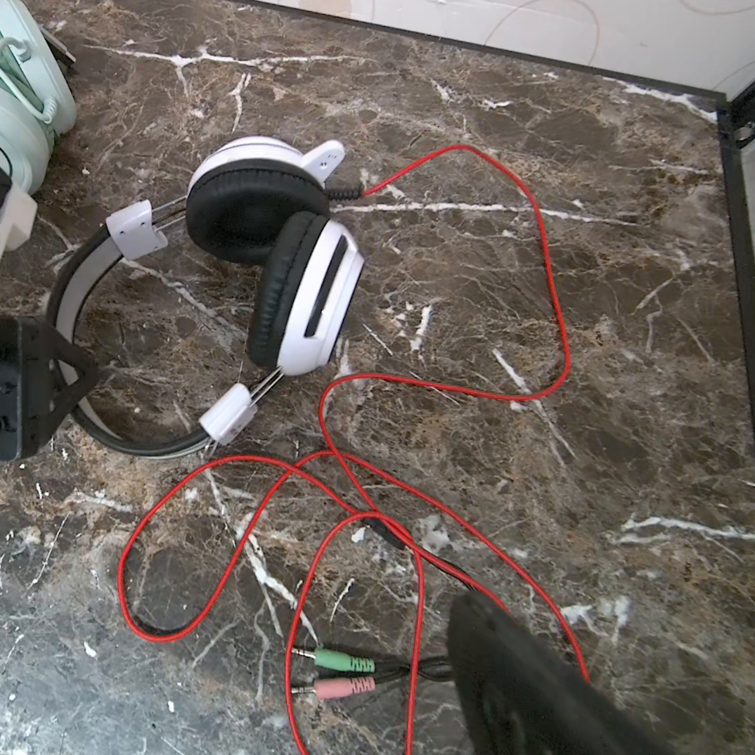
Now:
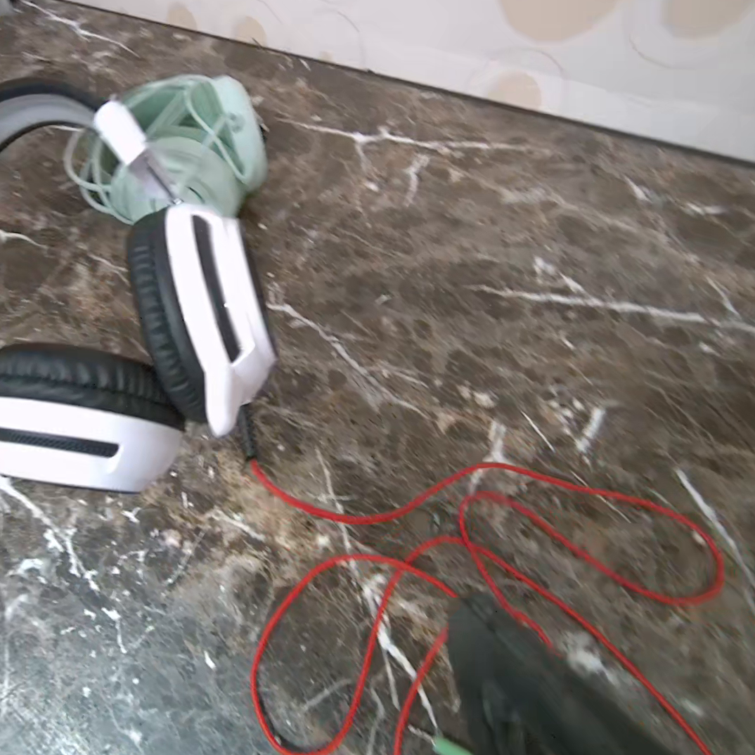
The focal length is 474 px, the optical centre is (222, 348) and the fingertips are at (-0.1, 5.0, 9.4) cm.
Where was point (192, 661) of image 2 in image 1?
[72, 656]
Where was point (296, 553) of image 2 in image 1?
[166, 515]
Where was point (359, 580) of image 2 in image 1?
[231, 523]
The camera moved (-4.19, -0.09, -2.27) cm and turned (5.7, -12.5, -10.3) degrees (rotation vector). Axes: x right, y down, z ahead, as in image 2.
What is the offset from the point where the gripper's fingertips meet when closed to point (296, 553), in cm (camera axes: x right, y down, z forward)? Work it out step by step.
Match in image 1: (166, 515)
Lens distortion: small
With the camera's turn undone = (166, 515) rotated by (-5.7, 12.5, 10.3) degrees = (235, 564)
Shift in x = 235 - 296 = -61 px
Pixels from centre = 235 - 222 = 13 px
Depth = (focal length · move right - pixels from centre · move ahead) / shift = (474 · (-4.19) - 13 · (-2.27)) / (-61) = (-1986.06 - (-29.51)) / (-61) = -1956.55 / (-61) = 32.1 cm
Right of the camera ≈ 5.0 cm
Down from the camera ≈ 13.0 cm
Offset = (right, down, depth) - fingertips = (5.0, 13.0, 32.1) - (-0.1, 5.0, 9.4) = (5.1, 8.0, 22.7) cm
Between the fingers? no
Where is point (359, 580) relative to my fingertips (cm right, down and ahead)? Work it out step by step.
Match in image 1: (231, 523)
Lens distortion: small
With the camera's turn undone = (231, 523) rotated by (-5.7, 12.5, 10.3) degrees = (300, 592)
Shift in x = 300 - 359 = -59 px
Pixels from centre = 300 - 222 = 78 px
Depth = (focal length · move right - pixels from centre · move ahead) / shift = (474 · (-4.19) - 78 · (-2.27)) / (-59) = (-1986.06 - (-177.06)) / (-59) = -1809 / (-59) = 30.7 cm
Right of the camera ≈ 8.9 cm
Down from the camera ≈ 14.0 cm
Offset = (right, down, depth) - fingertips = (8.9, 14.0, 30.7) - (-0.1, 5.0, 9.4) = (9.0, 9.0, 21.3) cm
Between the fingers? no
